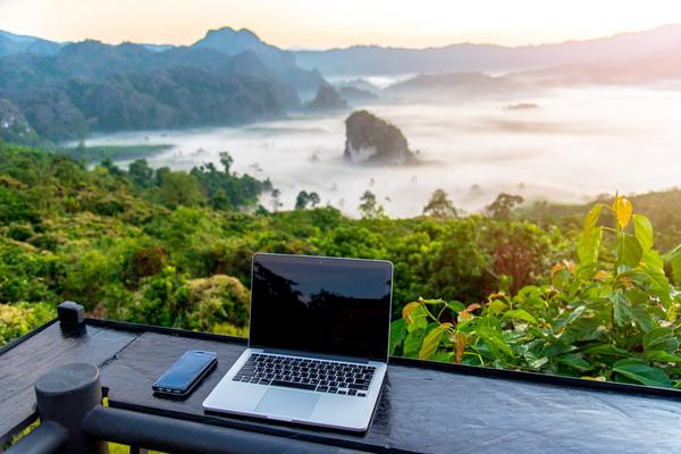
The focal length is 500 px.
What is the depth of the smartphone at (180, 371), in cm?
81.9
